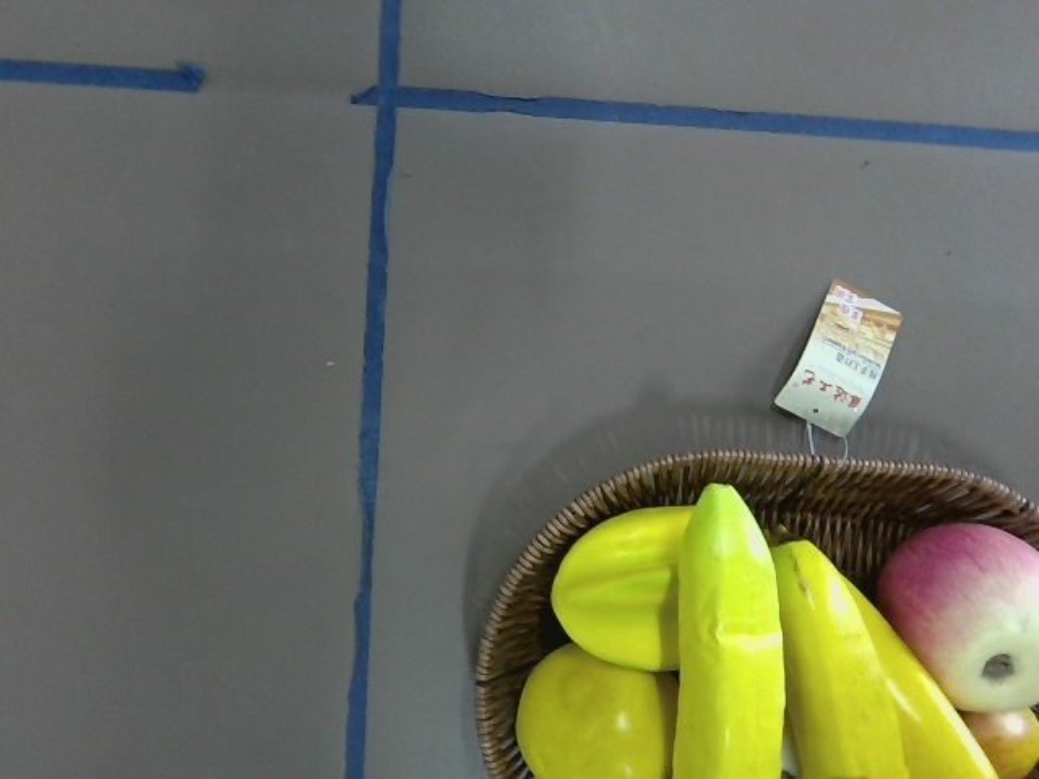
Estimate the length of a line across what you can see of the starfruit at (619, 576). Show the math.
Physical size ≈ 6.5 cm
Edges: (611, 661), (626, 514)
Size in pixels = sqrt((626 - 611)^2 + (661 - 514)^2) = 148 px
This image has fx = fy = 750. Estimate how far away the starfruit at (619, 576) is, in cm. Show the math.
Depth = focal length * physical size / size in pixels = 750 * 6.5 / 148 = 32.9 cm
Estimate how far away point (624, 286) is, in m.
0.379
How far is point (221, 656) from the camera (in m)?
0.385
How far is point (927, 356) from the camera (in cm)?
39.2
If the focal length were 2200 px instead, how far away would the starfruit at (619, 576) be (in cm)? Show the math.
Depth = focal length * physical size / size in pixels = 2200 * 6.5 / 148 = 96.6 cm
